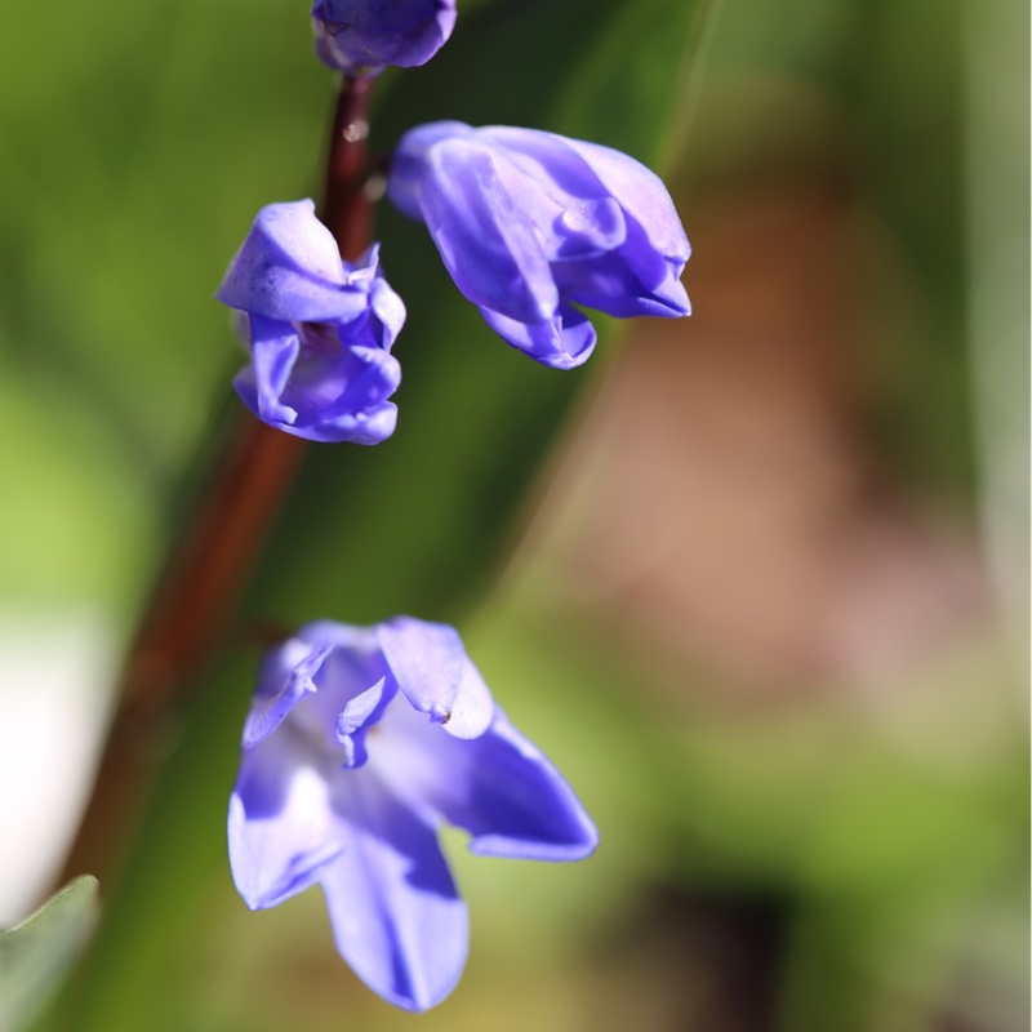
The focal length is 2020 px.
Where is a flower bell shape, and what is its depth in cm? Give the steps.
Position in the image: (387, 795)
Edge pixels: (333, 625), (445, 992)
Apparent size = sqrt((445 - 333)^2 + (992 - 625)^2) = 384 px
Physical size ≈ 1.9 cm
Distance from the camera = focal length * physical size / apparent size = 2020 * 1.9 / 384 = 10.0 cm
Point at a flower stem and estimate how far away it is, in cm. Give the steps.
Position in the image: (214, 555)
Edge pixels: (92, 871), (369, 84)
Apparent size = sqrt((369 - 92)^2 + (871 - 84)^2) = 834 px
Physical size ≈ 4.6 cm
Distance from the camera = focal length * physical size / apparent size = 2020 * 4.6 / 834 = 11.1 cm
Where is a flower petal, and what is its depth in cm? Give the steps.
Position in the image: (394, 898)
Edge pixels: (355, 772), (425, 1009)
Apparent size = sqrt((425 - 355)^2 + (1009 - 772)^2) = 247 px
Physical size ≈ 1.2 cm
Distance from the camera = focal length * physical size / apparent size = 2020 * 1.2 / 247 = 9.8 cm
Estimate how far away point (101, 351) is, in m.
0.127
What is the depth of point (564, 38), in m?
0.107
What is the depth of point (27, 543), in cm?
12.7
